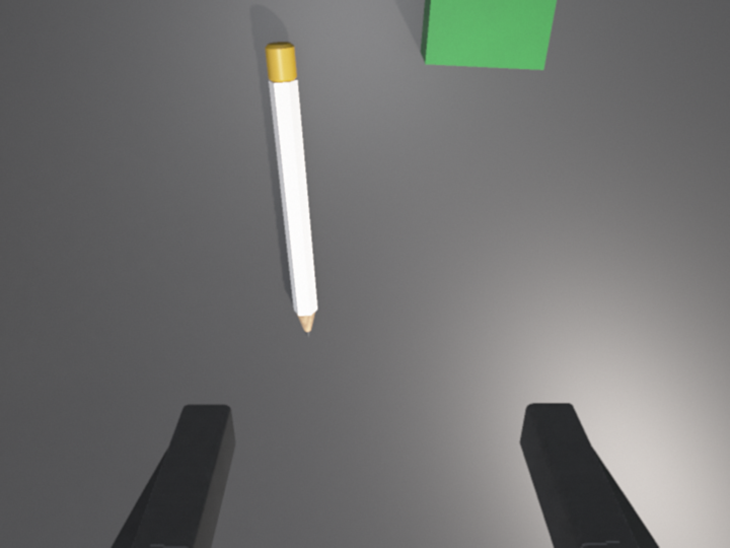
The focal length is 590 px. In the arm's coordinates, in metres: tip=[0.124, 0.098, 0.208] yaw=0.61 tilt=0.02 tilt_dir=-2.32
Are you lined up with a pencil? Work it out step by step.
Pencil: pixel (292, 177)
Spot straight below the gripper: (375, 208)
Offset right in the image: about -0.030 m
Offset up in the image: about 0.015 m
Image right, in the arm's axes = (cos(yaw), sin(yaw)) = (cos(0.61), sin(0.61)) = (0.820, 0.573)
Image up, in the arm's axes = (-sin(yaw), cos(yaw)) = (-0.573, 0.820)
Move = offset right * image right + offset up * image up = -0.030 * (0.820, 0.573) + 0.015 * (-0.573, 0.820) = (-0.033, -0.005) m
Target = tip + move = (0.124, 0.098) + (-0.033, -0.005) = (0.091, 0.093) m
Distance to move = sqrt((-0.033)^2 + (-0.005)^2) = 0.033 m
Lined up (within 0.02 m)? 0.033 >= 0.02, so no
